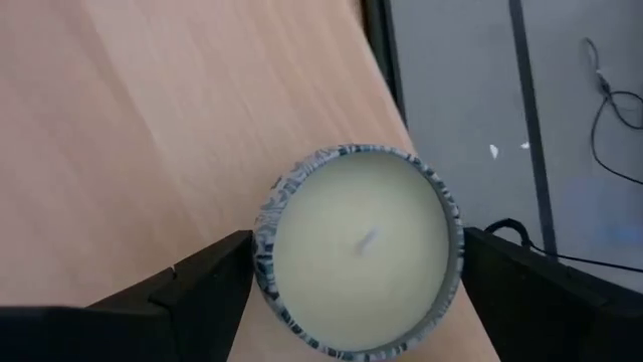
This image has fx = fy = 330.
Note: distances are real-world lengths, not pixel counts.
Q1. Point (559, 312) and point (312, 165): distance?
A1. ~0.062 meters

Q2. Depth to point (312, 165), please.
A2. ~0.086 meters

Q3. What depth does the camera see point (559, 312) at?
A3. ~0.065 meters

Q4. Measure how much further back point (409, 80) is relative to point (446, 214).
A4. ~1.131 meters

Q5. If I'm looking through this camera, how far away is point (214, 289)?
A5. ~0.075 meters

